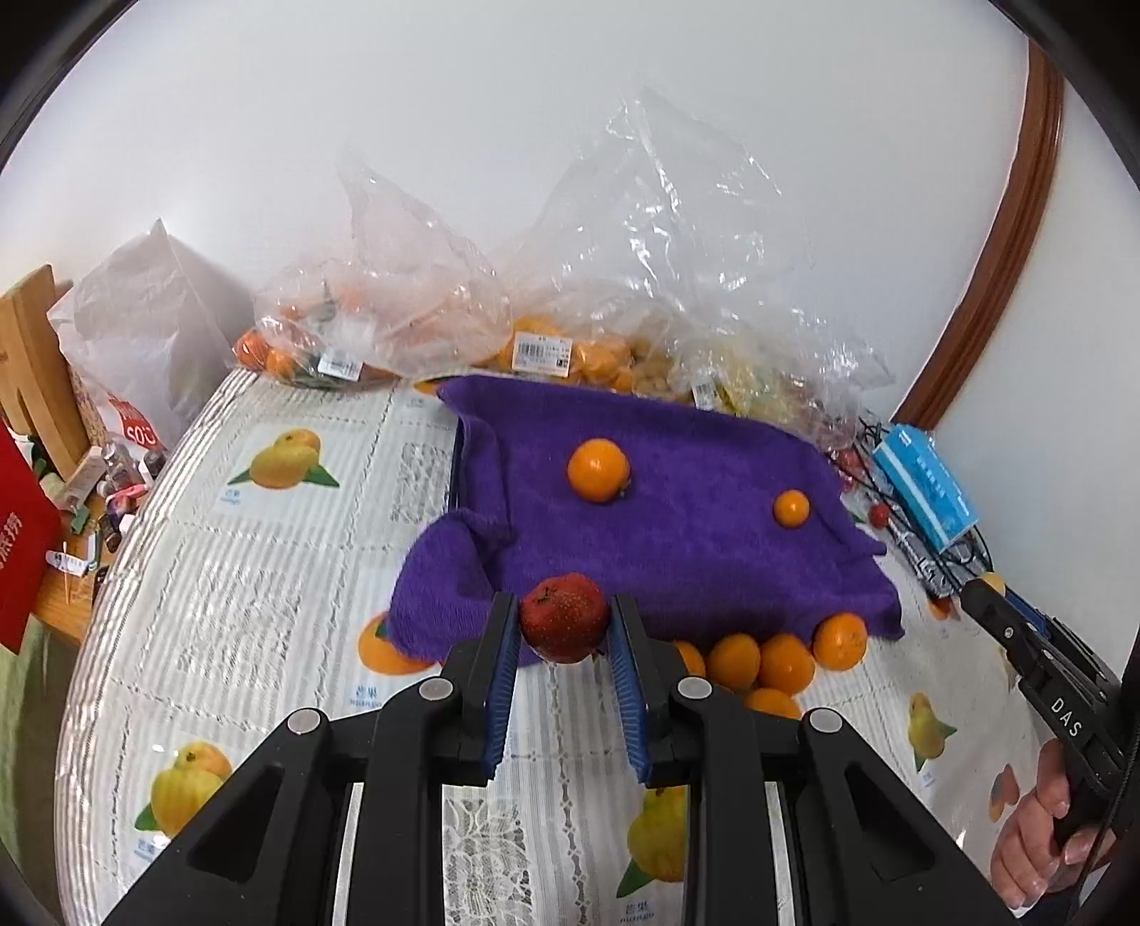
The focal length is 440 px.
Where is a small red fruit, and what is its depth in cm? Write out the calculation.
Pixel: (563, 616)
Endpoints: (529, 646), (601, 590)
Size in pixels = √((601 − 529)² + (646 − 590)²) = 91 px
Actual size ≈ 2.4 cm
Depth = focal length × actual size / size in pixels = 440 × 2.4 / 91 = 11.6 cm
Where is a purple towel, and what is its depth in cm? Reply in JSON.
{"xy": [663, 540], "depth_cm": 30.0}
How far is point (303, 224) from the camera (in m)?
0.352
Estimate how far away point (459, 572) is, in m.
0.209
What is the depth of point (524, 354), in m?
0.398
